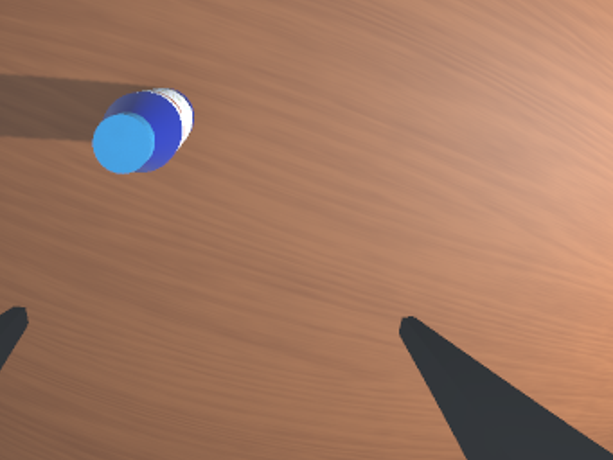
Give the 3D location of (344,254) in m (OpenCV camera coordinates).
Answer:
(0.035, 0.023, 0.396)

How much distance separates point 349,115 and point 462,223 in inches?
6.27

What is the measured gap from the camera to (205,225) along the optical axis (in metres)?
0.364

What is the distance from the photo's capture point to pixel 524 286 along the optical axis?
17.86 inches

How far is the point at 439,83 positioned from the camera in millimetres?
357

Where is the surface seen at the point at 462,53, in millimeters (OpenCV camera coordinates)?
(148, -152, 351)

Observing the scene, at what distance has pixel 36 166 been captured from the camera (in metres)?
0.320

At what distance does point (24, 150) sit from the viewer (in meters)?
0.313

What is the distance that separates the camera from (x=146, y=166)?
226 mm

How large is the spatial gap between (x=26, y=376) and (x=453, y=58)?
54.9 centimetres

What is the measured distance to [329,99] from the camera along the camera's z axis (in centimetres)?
34.5

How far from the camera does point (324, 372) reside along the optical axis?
442mm

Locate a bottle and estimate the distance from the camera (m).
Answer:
(135, 137), 0.192 m
